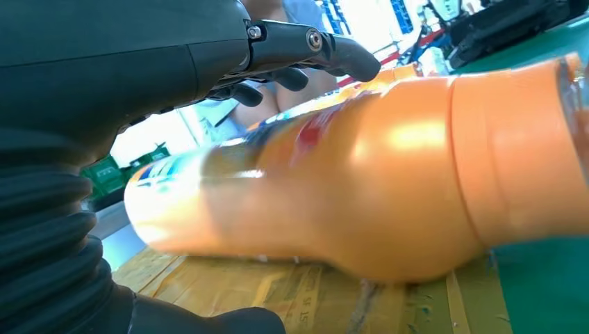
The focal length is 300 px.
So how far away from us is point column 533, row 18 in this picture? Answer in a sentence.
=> In camera coordinates, point column 533, row 18 has a depth of 56.4 centimeters.
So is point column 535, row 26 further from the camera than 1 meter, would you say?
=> No.
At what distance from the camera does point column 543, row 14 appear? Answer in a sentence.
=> Seen from the camera, point column 543, row 14 lies at a depth of 56.0 centimeters.
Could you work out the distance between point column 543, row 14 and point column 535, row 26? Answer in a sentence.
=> In the real scene, point column 543, row 14 and point column 535, row 26 are separated by 2.1 centimeters, point to point.
